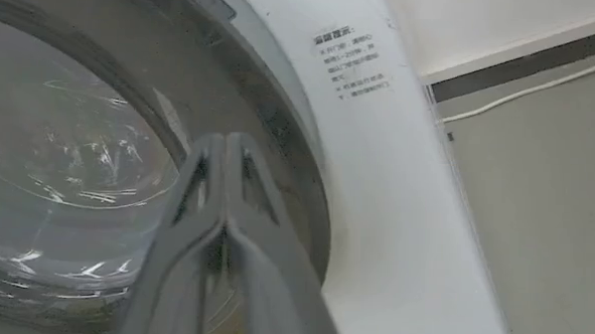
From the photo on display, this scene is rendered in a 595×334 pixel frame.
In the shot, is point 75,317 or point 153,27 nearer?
point 153,27

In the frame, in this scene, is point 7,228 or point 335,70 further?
point 7,228

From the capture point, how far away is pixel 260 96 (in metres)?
0.234

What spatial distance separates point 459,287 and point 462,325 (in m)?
0.054

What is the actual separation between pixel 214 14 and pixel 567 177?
0.683m

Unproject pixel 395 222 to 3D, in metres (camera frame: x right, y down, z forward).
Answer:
(0.065, 0.037, 0.355)

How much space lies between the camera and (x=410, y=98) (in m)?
0.282

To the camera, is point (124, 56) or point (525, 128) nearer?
point (124, 56)

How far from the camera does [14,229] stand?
426mm

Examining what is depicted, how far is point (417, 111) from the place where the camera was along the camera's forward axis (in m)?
0.287

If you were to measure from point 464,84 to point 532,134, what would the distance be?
0.141 meters

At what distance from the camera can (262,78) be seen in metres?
0.228

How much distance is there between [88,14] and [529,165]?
727mm

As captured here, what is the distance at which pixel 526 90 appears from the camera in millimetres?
891

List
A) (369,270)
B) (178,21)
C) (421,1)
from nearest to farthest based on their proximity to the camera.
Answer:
1. (178,21)
2. (369,270)
3. (421,1)

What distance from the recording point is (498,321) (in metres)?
0.424

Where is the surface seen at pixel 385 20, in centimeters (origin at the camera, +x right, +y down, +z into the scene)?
(4.3, -7.3, 25.1)

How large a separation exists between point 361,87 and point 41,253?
0.337 metres

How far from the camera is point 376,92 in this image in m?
0.281

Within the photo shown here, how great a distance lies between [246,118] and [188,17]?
0.058 meters

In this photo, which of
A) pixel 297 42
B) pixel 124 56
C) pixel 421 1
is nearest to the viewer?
pixel 124 56

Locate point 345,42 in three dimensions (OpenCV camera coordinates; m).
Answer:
(0.025, -0.065, 0.261)

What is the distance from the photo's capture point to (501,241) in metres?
0.723
